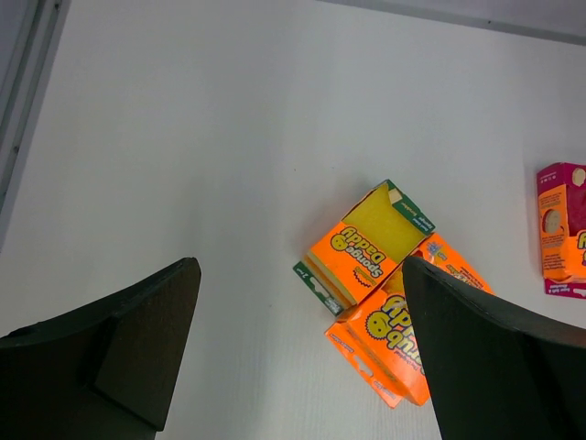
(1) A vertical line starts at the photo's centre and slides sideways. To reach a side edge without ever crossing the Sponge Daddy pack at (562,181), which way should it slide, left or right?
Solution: left
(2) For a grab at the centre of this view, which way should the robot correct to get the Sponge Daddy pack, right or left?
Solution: right
